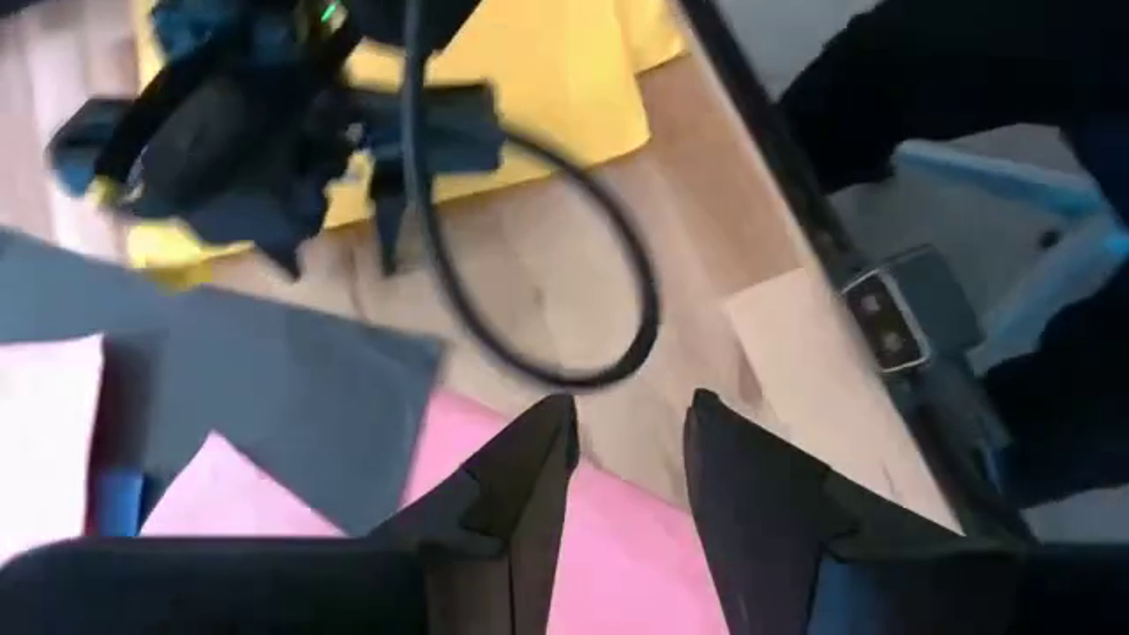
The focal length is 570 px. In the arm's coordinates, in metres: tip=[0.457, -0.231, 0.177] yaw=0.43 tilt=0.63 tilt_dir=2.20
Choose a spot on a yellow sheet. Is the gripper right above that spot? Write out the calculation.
Yellow sheet: pixel (558, 52)
Spot straight below the gripper: (644, 458)
Error right in the image ≈ -0.041 m
Error up in the image ≈ 0.229 m
Image right, in the arm's axes = (cos(yaw), sin(yaw)) = (cos(0.43), sin(0.43)) = (0.909, 0.417)
Image up, in the arm's axes = (-sin(yaw), cos(yaw)) = (-0.417, 0.909)
Move = error right * image right + error up * image up = -0.041 * (0.909, 0.417) + 0.229 * (-0.417, 0.909) = (-0.133, 0.191) m
Target = tip + move = (0.457, -0.231) + (-0.133, 0.191) = (0.324, -0.040) m
Distance to move = sqrt((-0.133)^2 + 0.191^2) = 0.233 m
Lined up (within 0.02 m)? 0.233 >= 0.02, so no
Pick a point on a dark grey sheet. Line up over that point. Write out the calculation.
Dark grey sheet: pixel (307, 381)
Spot straight below the gripper: (644, 458)
Error right in the image ≈ -0.181 m
Error up in the image ≈ 0.041 m
Image right, in the arm's axes = (cos(yaw), sin(yaw)) = (cos(0.43), sin(0.43)) = (0.909, 0.417)
Image up, in the arm's axes = (-sin(yaw), cos(yaw)) = (-0.417, 0.909)
Move = error right * image right + error up * image up = -0.181 * (0.909, 0.417) + 0.041 * (-0.417, 0.909) = (-0.182, -0.038) m
Target = tip + move = (0.457, -0.231) + (-0.182, -0.038) = (0.275, -0.269) m
Distance to move = sqrt((-0.182)^2 + (-0.038)^2) = 0.186 m
Already lined up (within 0.02 m)? 0.186 >= 0.02, so no
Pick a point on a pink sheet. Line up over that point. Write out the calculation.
Pink sheet: pixel (53, 369)
Spot straight below the gripper: (644, 458)
Error right in the image ≈ -0.340 m
Error up in the image ≈ 0.051 m
Image right, in the arm's axes = (cos(yaw), sin(yaw)) = (cos(0.43), sin(0.43)) = (0.909, 0.417)
Image up, in the arm's axes = (-sin(yaw), cos(yaw)) = (-0.417, 0.909)
Move = error right * image right + error up * image up = -0.340 * (0.909, 0.417) + 0.051 * (-0.417, 0.909) = (-0.330, -0.095) m
Target = tip + move = (0.457, -0.231) + (-0.330, -0.095) = (0.127, -0.326) m
Distance to move = sqrt((-0.330)^2 + (-0.095)^2) = 0.343 m
Already lined up (within 0.02 m)? 0.343 >= 0.02, so no
